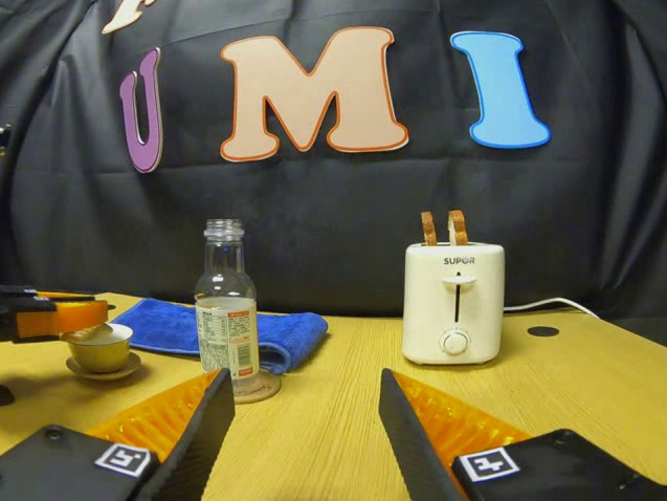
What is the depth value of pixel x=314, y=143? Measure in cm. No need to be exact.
About 57 centimetres from the camera.
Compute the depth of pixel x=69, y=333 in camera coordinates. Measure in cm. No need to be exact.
The depth is 26 centimetres.
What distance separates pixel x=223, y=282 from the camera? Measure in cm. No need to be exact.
29 centimetres, roughly.
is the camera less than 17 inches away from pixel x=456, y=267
yes
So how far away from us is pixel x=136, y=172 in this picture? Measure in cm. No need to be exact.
I'd estimate 66 centimetres.
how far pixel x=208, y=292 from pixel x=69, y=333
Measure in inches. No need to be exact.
~7 inches
